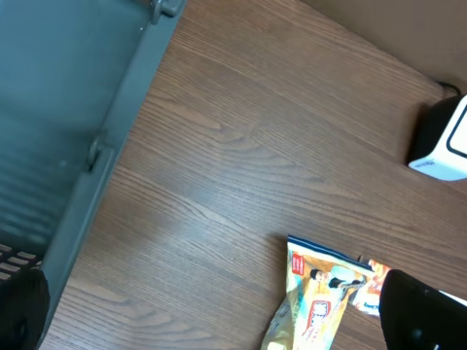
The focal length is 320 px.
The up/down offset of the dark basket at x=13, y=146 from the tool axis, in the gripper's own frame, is 8 centimeters down.
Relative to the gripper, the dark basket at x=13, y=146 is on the left.
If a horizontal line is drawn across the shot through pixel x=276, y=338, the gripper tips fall above it.
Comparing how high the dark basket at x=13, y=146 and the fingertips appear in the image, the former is higher.
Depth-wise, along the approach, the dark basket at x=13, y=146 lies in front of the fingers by 33 centimeters.
